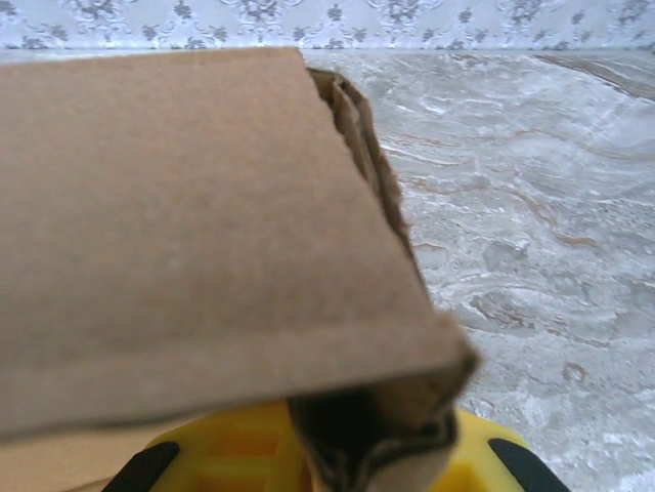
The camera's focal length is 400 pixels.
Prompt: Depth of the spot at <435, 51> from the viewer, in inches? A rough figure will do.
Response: 14 inches

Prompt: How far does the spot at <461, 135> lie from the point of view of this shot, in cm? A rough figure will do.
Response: 30 centimetres

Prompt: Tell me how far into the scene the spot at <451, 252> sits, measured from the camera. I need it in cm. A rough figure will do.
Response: 25 centimetres

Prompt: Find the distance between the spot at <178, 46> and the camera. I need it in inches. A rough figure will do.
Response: 13 inches

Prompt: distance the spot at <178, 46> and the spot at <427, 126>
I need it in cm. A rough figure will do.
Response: 21 centimetres

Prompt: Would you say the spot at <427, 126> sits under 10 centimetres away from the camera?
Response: No

